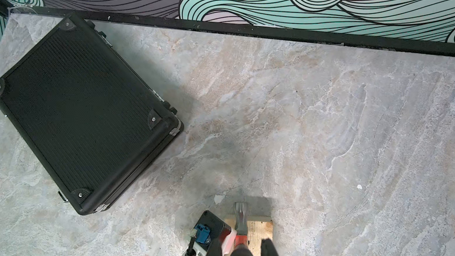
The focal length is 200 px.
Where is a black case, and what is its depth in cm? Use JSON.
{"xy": [96, 125], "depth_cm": 33.4}
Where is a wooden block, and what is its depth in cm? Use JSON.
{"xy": [259, 223], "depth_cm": 31.6}
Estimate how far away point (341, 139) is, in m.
0.359
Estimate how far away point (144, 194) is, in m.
0.364
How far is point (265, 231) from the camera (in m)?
0.314
